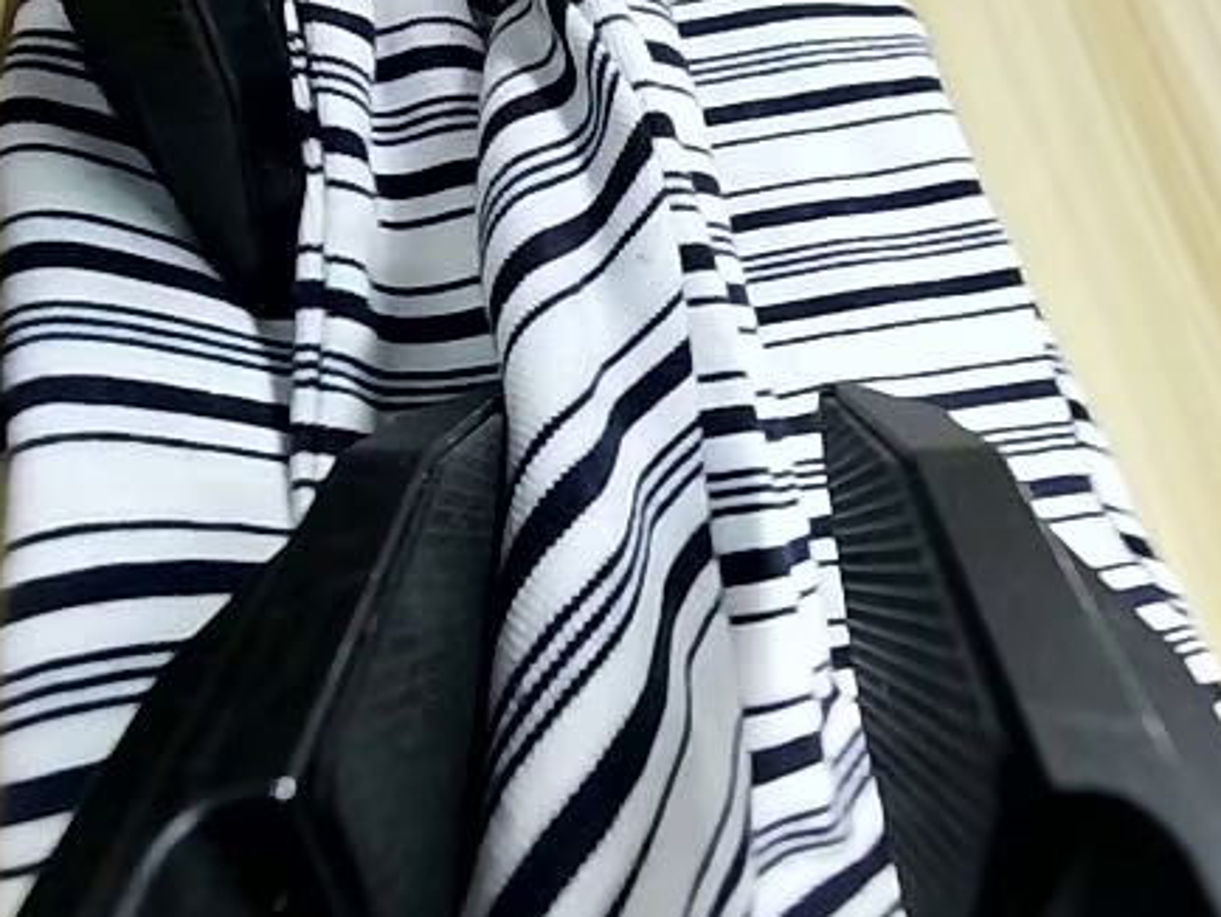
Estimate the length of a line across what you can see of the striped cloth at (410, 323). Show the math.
True size ≈ 18.2 cm
Edge pixels: (2, 320), (1046, 328)
Apparent size = √((1046 - 2)² + (328 - 320)²) = 1044 px
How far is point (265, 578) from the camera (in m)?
0.064
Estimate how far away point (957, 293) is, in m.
0.181
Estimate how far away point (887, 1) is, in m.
0.215
